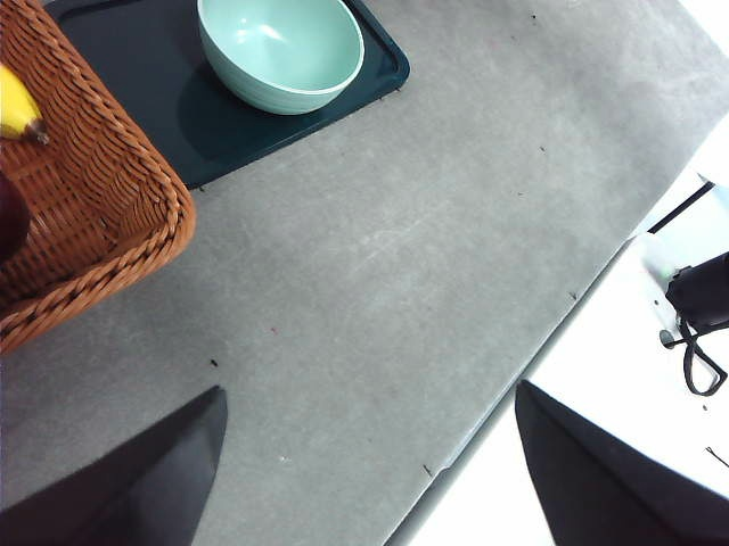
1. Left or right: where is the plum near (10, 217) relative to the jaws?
left
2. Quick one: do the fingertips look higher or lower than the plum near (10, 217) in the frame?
lower
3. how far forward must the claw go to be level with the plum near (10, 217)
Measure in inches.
5.5
